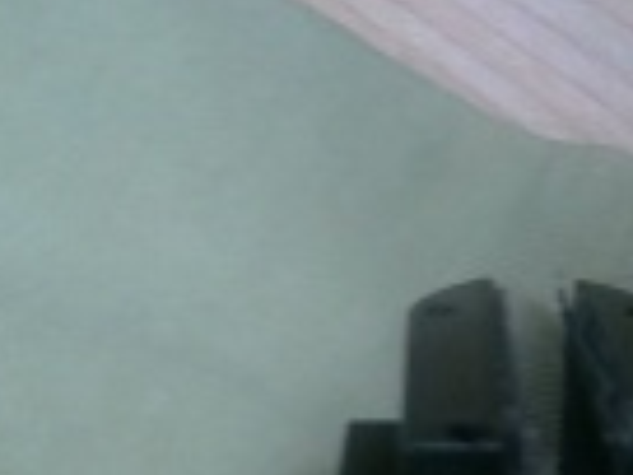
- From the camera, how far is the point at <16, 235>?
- Approx. 0.119 metres
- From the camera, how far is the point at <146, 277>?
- Approx. 0.112 metres
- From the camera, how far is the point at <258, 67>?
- Approx. 0.122 metres
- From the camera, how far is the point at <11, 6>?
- Approx. 0.134 metres
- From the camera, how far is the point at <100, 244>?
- Approx. 0.115 metres
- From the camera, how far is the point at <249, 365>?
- Approx. 0.103 metres
